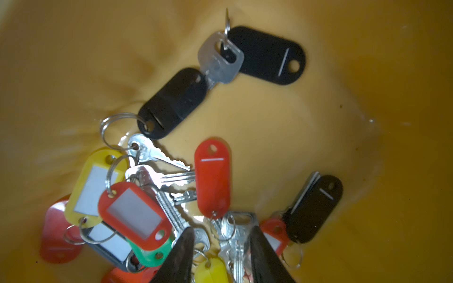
> On which side of the keys seen at x=137, y=210, right or left as the camera sees it, should a brace go so it doesn't tip when the gripper pulls it sideways?
right
> Scanning the photo from the right edge inward, does the keys seen at x=137, y=210 show up later than the silver key seen at x=236, y=236?
yes
